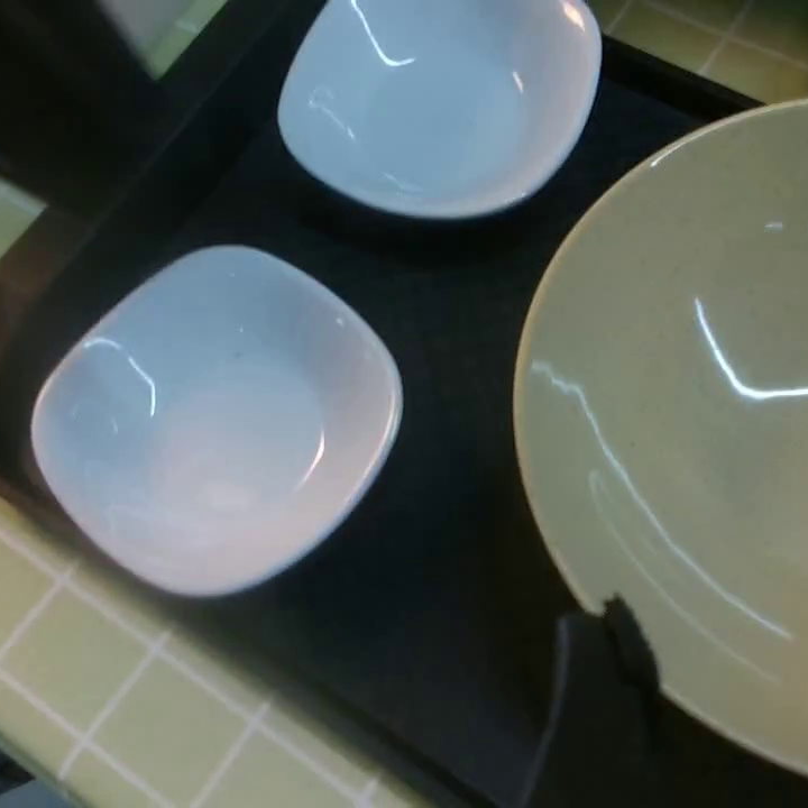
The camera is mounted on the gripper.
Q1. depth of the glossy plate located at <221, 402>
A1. ~38.7 cm

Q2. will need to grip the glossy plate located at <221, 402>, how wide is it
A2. ~12.3 cm

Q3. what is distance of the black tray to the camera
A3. ~35.3 cm

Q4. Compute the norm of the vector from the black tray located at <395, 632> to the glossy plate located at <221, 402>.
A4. ~11.0 cm

